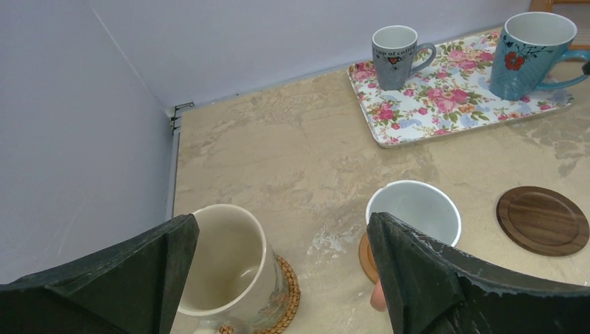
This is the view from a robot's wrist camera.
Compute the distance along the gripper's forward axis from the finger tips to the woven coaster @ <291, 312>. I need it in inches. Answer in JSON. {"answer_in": 1.0}
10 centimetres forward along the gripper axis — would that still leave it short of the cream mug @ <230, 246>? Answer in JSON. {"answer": false}
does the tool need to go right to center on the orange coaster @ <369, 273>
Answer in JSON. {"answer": true}
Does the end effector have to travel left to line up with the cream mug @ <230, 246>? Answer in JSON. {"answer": true}
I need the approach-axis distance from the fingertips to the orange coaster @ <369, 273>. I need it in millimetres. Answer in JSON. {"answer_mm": 63}
